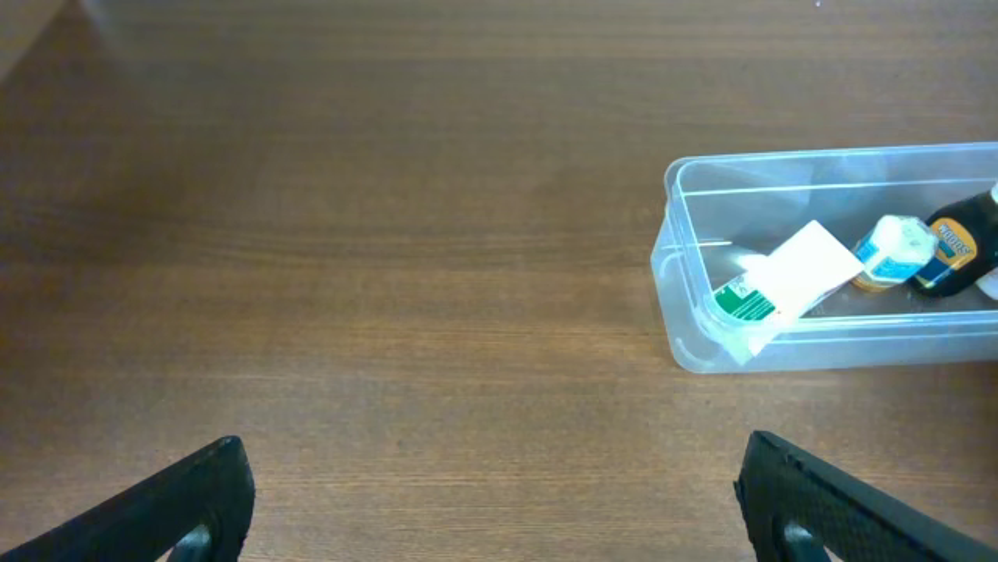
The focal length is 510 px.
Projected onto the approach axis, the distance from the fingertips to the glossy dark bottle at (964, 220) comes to 269 millimetres.
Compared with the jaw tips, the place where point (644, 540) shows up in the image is lower.
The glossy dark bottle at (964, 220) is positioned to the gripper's right.
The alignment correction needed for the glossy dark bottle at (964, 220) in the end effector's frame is 329 millimetres to the right and 45 millimetres down.
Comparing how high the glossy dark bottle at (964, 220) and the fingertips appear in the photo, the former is higher.
